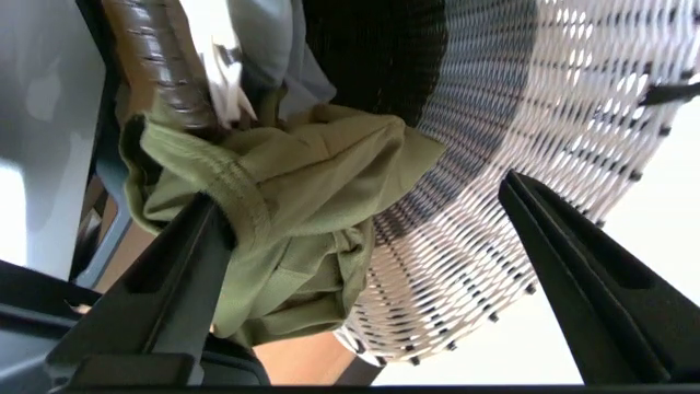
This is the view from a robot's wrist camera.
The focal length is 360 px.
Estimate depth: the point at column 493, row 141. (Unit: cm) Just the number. 41.2
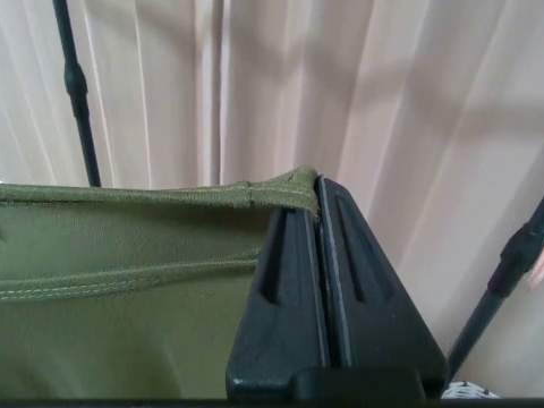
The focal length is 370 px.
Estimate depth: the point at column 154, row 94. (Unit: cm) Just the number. 81.6
